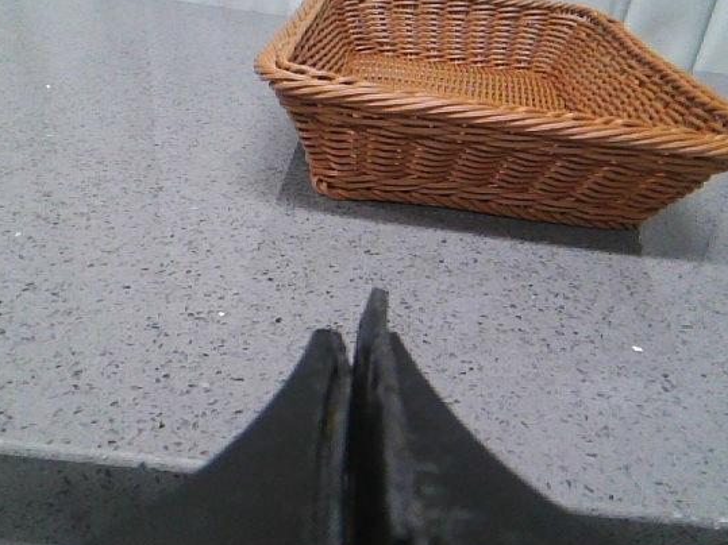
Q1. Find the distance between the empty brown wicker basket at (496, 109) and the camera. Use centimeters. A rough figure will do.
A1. 28 centimeters

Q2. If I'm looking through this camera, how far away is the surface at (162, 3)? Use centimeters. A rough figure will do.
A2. 70 centimeters

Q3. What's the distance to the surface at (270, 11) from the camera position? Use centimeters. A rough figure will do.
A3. 72 centimeters

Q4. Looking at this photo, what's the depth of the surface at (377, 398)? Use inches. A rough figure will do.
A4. 3 inches

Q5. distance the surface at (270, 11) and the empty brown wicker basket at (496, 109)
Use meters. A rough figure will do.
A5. 0.52 meters

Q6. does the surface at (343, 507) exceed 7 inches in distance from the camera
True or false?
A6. false

